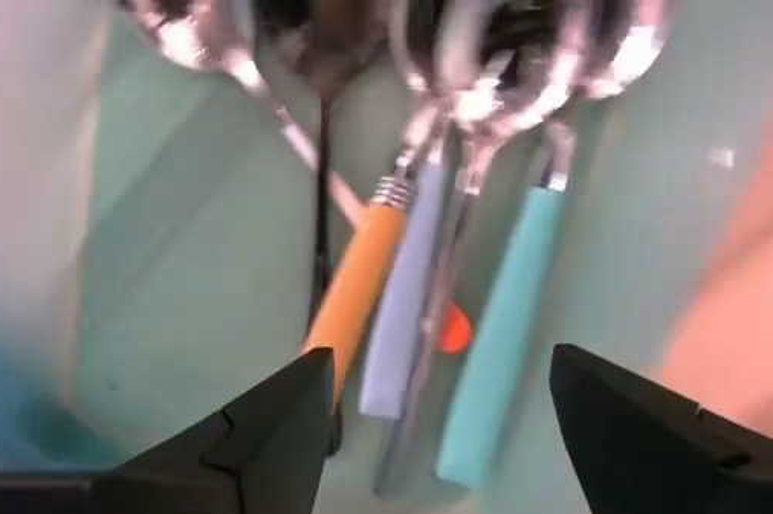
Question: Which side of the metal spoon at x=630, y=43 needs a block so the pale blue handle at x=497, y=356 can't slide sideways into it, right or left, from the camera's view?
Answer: Left.

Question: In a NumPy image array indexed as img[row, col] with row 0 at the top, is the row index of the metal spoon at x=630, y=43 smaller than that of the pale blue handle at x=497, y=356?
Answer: Yes.

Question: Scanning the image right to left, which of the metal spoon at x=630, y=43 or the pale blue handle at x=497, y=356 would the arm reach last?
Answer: The pale blue handle.

